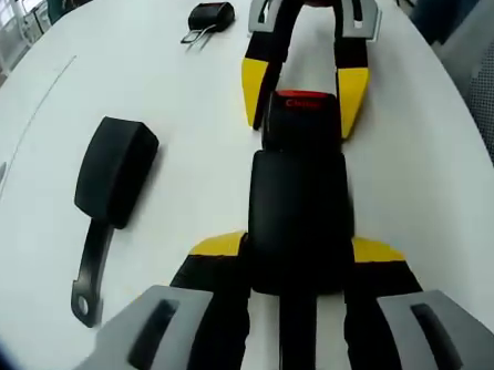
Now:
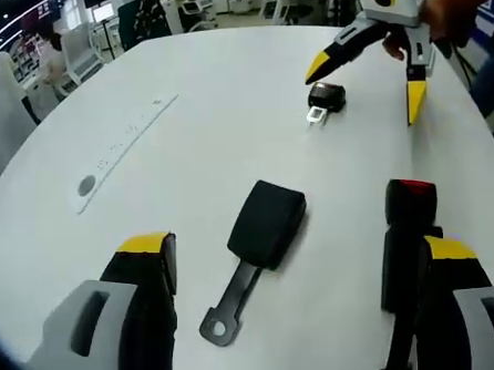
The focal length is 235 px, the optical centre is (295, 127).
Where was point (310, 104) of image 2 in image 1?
[191, 28]
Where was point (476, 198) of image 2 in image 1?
[411, 116]
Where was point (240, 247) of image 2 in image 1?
[85, 202]
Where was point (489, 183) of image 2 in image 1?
[428, 97]
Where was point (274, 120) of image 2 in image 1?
[152, 53]
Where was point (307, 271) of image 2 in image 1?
[161, 229]
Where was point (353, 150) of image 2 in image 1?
[233, 67]
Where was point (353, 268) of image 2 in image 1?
[217, 223]
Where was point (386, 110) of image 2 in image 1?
hidden
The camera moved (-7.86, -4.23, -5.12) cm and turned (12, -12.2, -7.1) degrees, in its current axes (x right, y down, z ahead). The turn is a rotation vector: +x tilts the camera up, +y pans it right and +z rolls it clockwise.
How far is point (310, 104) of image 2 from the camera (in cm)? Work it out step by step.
In image 1: (191, 28)
Lens distortion: too large to triangulate
Estimated depth ≈ 34.5 cm
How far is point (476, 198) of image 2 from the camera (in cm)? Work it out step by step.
In image 1: (411, 116)
Lens distortion: too large to triangulate
Estimated depth ≈ 20.3 cm
